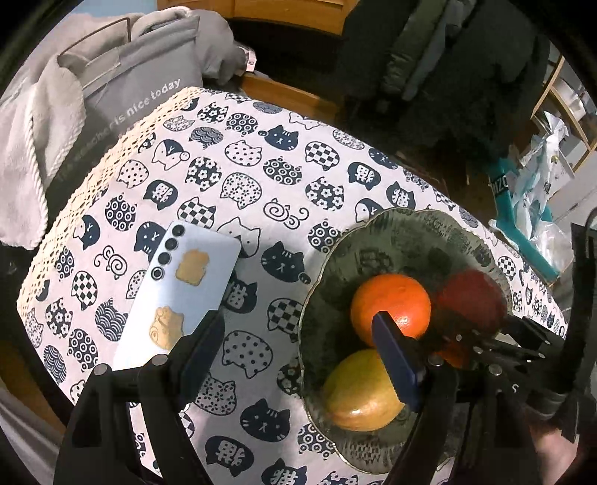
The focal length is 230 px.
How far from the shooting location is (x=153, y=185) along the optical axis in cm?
20.1

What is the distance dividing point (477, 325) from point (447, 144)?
0.537 m

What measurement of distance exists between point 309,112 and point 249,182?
0.506m

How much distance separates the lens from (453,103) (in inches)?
11.16

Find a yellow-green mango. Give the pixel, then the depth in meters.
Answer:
(358, 395), 0.118 meters

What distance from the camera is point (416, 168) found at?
638mm

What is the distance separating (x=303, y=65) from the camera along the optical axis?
0.542 meters

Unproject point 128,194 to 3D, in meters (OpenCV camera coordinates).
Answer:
(-0.177, -0.060, 0.188)

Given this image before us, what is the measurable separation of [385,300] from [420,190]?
6.58 inches

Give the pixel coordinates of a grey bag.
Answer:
(123, 97)

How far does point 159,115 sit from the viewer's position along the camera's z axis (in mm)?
224

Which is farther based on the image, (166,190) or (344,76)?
(344,76)

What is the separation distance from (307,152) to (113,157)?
23.8cm

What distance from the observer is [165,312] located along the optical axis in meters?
0.160

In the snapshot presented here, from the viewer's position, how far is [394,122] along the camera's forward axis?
439mm

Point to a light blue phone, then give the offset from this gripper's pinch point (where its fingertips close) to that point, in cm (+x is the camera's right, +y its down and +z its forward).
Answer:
(179, 294), offset (-9.6, 0.0, 3.8)

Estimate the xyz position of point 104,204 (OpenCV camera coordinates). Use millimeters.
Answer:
(-206, -50, 176)

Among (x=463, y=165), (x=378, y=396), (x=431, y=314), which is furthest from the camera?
(x=463, y=165)

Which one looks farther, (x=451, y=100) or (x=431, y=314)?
(x=451, y=100)

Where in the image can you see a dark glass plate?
(395, 231)

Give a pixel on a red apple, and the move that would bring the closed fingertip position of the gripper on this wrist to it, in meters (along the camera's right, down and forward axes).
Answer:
(472,298), offset (0.134, 0.001, 0.004)

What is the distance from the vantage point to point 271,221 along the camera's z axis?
0.219m
